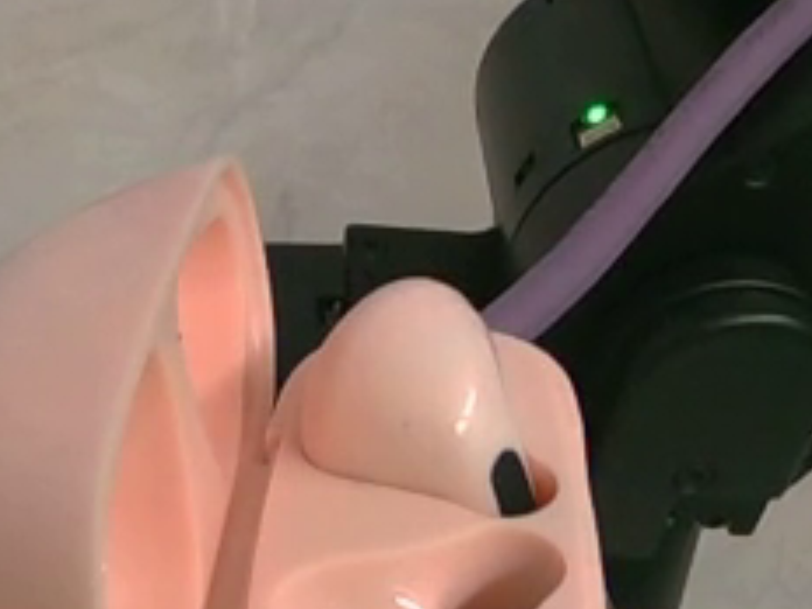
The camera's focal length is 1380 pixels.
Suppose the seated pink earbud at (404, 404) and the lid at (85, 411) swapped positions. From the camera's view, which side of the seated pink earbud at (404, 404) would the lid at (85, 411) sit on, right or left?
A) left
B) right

B

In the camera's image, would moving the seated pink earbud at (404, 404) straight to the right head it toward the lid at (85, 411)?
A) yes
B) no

B

